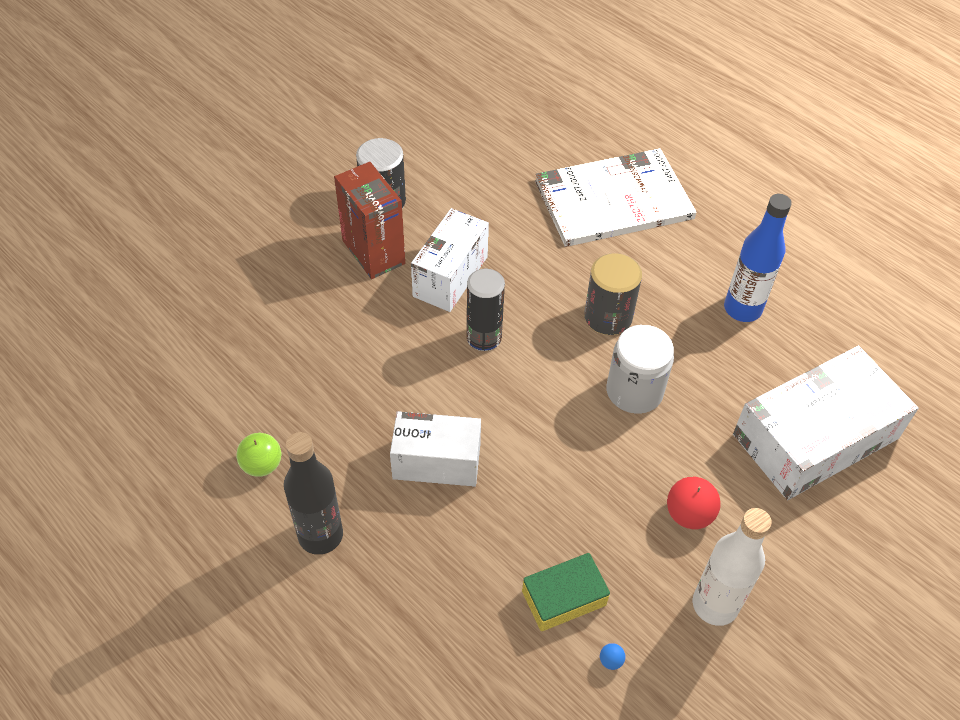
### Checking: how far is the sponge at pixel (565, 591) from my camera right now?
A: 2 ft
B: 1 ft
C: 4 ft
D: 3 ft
C

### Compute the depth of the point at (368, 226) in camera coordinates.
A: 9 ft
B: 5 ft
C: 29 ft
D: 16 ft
B

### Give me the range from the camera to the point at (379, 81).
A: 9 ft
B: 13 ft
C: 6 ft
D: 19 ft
C

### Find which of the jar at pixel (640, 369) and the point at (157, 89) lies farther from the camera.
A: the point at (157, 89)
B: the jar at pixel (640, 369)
A

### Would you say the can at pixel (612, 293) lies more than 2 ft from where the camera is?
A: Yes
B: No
A

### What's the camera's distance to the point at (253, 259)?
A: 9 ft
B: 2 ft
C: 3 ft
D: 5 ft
D

